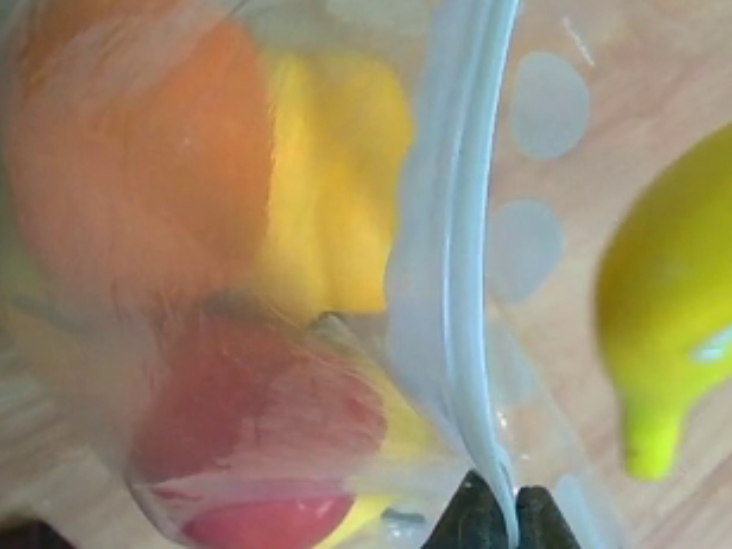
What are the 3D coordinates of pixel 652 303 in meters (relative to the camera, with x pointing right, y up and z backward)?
(0.045, -0.004, -0.143)

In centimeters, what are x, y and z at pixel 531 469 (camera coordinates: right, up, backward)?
(7.4, -8.8, -40.9)

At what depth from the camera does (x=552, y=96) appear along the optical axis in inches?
16.91

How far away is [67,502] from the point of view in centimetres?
32.4

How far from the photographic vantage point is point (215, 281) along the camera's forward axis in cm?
21.4

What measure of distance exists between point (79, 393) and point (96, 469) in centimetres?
3.5

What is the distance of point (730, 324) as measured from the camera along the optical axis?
138 mm

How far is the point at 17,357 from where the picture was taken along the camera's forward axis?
1.058 ft

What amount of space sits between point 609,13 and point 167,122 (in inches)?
11.93

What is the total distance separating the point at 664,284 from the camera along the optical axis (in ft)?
0.460

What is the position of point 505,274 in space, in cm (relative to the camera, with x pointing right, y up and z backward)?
(6.2, 0.0, -41.1)

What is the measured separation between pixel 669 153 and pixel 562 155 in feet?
0.228

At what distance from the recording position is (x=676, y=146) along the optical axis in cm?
46.3

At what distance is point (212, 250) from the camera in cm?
21.5

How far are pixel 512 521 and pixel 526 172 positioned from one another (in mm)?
318

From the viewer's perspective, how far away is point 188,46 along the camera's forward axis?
21.2cm

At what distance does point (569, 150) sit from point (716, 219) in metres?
0.307
